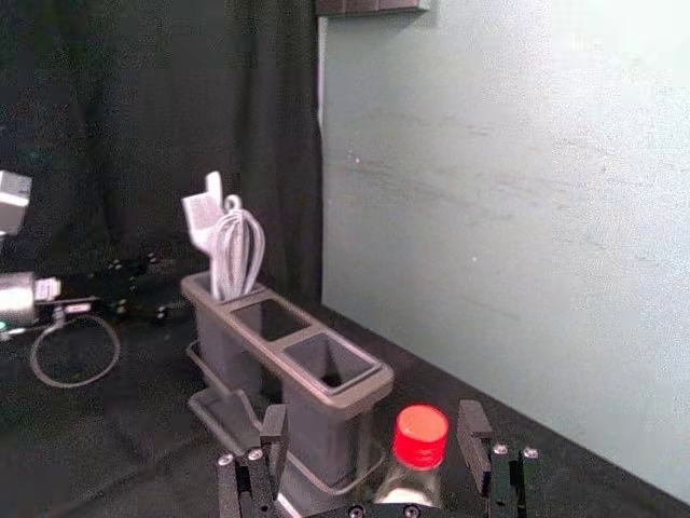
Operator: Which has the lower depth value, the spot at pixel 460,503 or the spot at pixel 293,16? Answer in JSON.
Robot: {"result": "spot at pixel 460,503"}
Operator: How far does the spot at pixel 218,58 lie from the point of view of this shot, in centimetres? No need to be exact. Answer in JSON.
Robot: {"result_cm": 88}
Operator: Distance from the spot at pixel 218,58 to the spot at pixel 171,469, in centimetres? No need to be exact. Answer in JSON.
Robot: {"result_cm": 79}
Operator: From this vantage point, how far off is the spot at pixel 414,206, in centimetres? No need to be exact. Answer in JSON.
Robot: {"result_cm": 90}
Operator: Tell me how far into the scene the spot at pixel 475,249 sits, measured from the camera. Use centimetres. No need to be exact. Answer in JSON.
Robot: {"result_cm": 83}
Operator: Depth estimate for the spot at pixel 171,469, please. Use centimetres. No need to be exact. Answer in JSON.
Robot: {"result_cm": 41}
